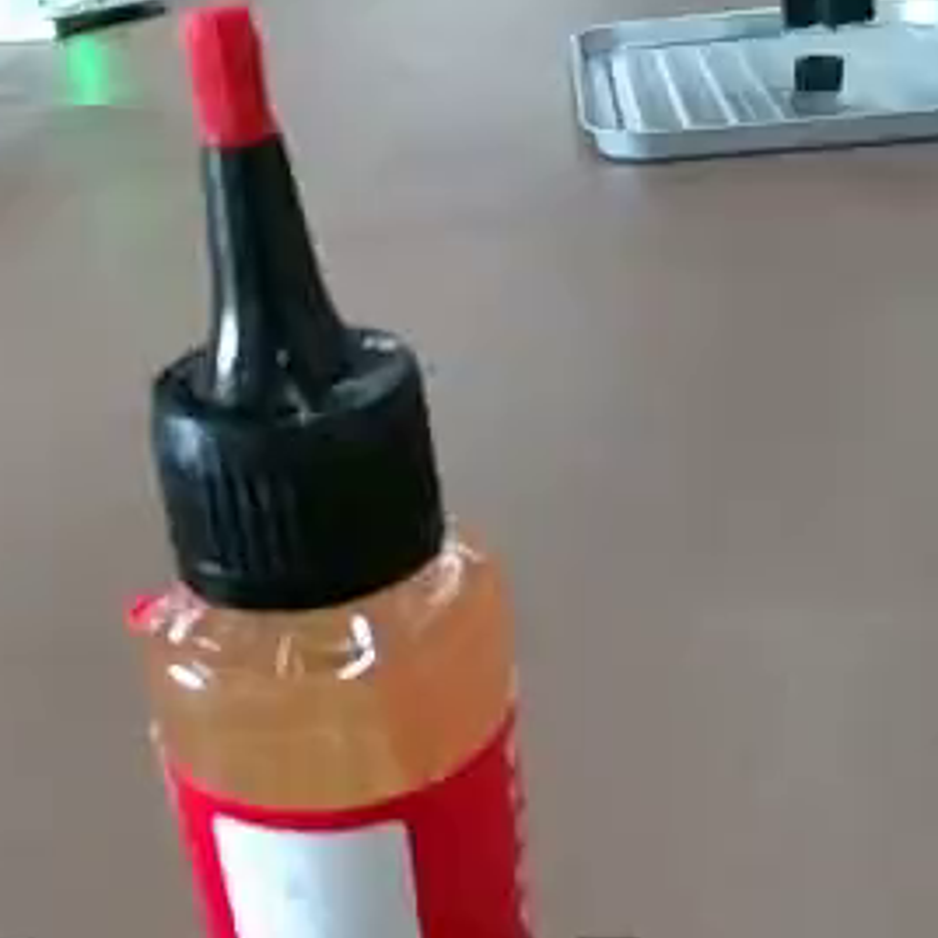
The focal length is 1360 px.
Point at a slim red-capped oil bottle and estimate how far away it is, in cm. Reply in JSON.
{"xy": [330, 645], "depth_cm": 10.6}
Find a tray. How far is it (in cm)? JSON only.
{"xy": [663, 85], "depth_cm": 64.4}
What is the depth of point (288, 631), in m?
0.105
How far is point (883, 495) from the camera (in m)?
0.285
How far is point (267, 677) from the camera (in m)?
0.106
